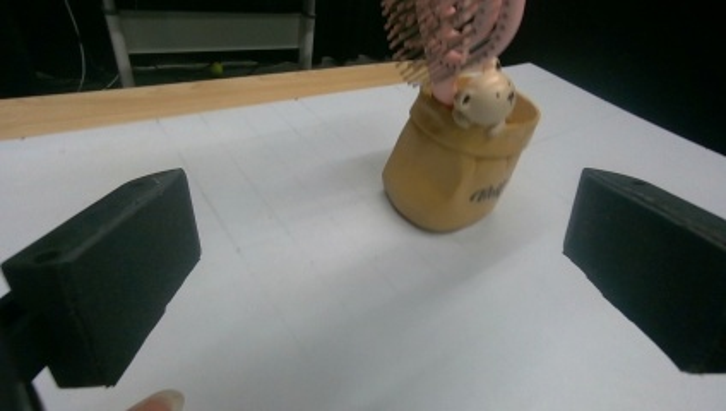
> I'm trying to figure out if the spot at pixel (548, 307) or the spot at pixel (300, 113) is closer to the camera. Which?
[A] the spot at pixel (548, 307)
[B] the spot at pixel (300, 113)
[A] the spot at pixel (548, 307)
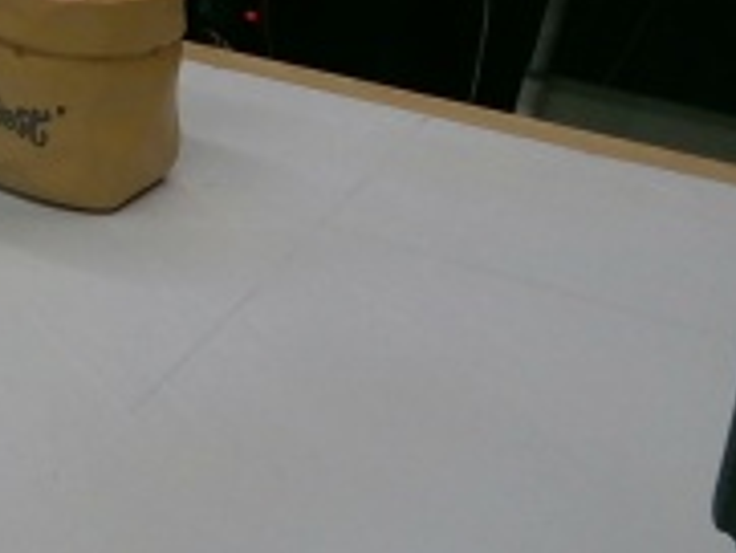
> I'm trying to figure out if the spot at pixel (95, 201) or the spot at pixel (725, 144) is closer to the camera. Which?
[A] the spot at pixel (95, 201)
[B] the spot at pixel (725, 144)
[A] the spot at pixel (95, 201)
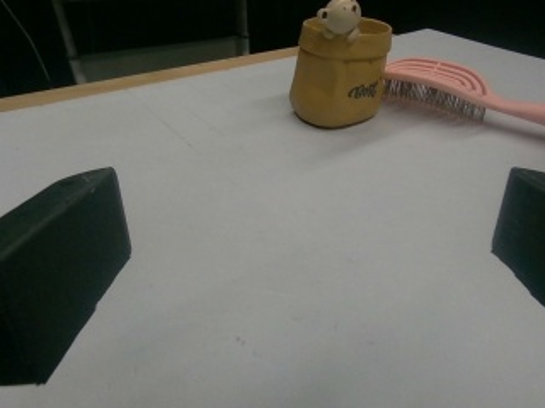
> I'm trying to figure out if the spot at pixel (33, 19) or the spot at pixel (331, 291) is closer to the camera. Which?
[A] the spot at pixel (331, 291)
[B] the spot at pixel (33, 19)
[A] the spot at pixel (331, 291)
